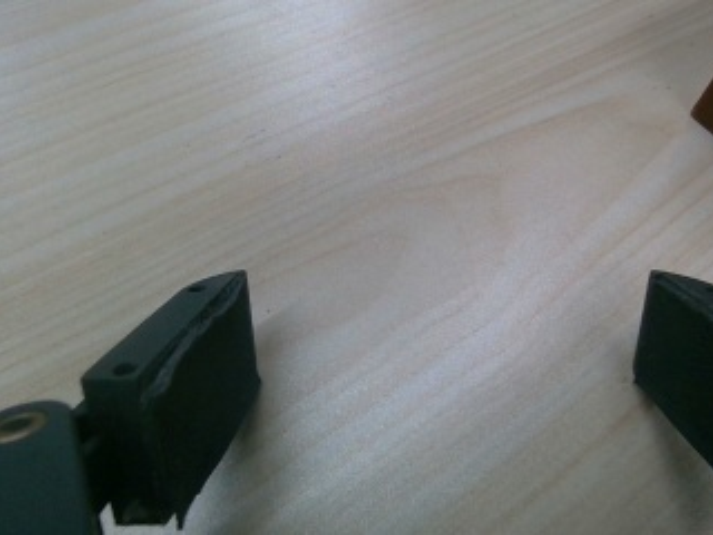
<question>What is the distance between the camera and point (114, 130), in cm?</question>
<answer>I'd say 14.8 cm.</answer>
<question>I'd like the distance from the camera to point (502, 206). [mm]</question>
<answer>Maybe 127 mm.</answer>
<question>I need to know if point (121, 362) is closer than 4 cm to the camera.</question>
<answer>no</answer>
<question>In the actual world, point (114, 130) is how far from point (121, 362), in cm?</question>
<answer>Approximately 10.7 cm.</answer>
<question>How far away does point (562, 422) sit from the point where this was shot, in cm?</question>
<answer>10.0 cm.</answer>
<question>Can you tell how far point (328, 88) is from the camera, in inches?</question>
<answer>It's 6.0 in away.</answer>
